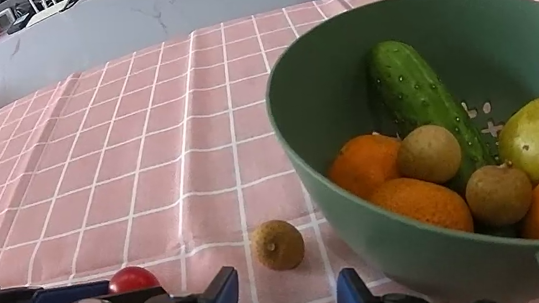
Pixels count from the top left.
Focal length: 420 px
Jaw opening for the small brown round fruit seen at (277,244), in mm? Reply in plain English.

Somewhere near 25 mm.

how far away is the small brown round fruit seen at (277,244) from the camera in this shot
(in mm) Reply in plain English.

190 mm or so.

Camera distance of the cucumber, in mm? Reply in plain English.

Depth: 200 mm.

